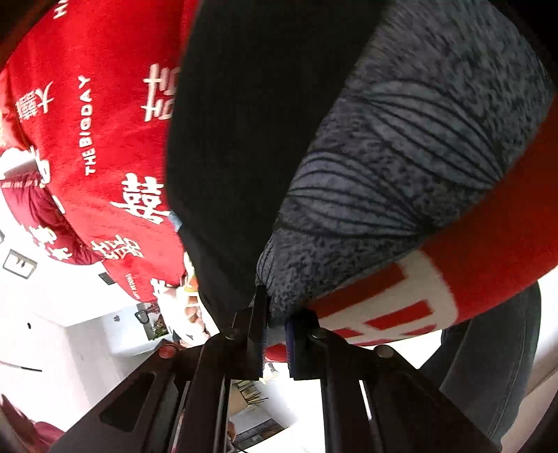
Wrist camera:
[request] Estimate the true distance between the spot at <189, 309> and the spot at <397, 167>. Give it in centimetres. Digits only.
[reply] 119.3
[request] Need depth of the spot at <130, 89> from the camera. Give it in centimetres. Digits only.
[reply] 28.4
[request] Checking: how far is the spot at <189, 309> from my camera right now, in centimetres? Digits only.
[reply] 105.9
[request] What is the Euclidean distance between the spot at <114, 124> and the spot at <152, 201>, in centimetres? Digits only.
[reply] 26.4
[request] Depth-wise, the spot at <152, 201> or the spot at <135, 330>: which comes first?
[reply] spot at <152, 201>
[request] Straight-line distance, the spot at <152, 175> to the spot at <135, 330>, in centimetres? Digits only.
[reply] 341.3
[request] distance from camera to the spot at <152, 175>, in centimetres? Digits only.
[reply] 49.9
[request] State how much farther from the camera the spot at <114, 124> is than the spot at <397, 167>. Give it in centimetres. Digits only.
[reply] 29.0
